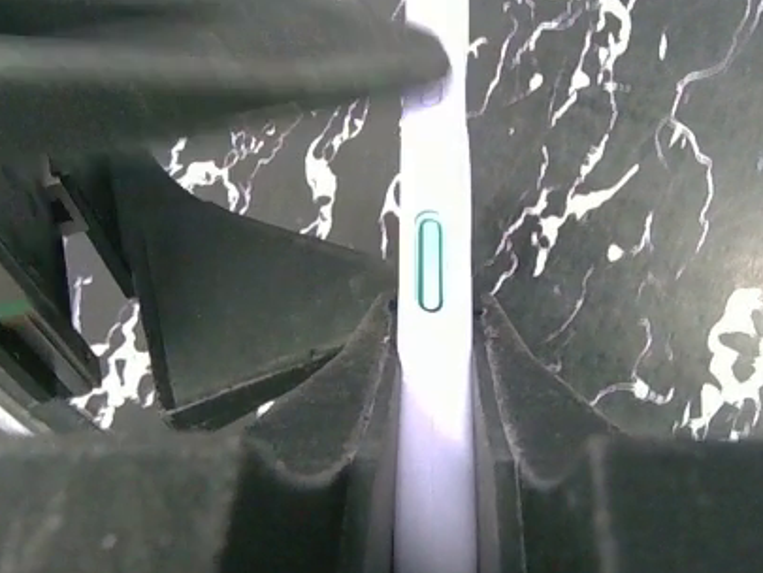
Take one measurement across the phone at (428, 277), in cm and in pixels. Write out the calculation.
Real size ≈ 1.2 cm
Opposite edges: (398, 277), (472, 278)
Size in the image = sqrt((472 - 398)^2 + (278 - 277)^2) = 74 px
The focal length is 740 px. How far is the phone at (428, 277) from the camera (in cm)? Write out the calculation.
Distance = focal length * real size / size in the image = 740 * 1.2 / 74 = 12.0 cm
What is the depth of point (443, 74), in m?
0.13
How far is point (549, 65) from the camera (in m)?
0.35
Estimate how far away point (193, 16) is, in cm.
12.3
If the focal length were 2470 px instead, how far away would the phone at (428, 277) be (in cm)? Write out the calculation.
Distance = focal length * real size / size in the image = 2470 * 1.2 / 74 = 40.1 cm
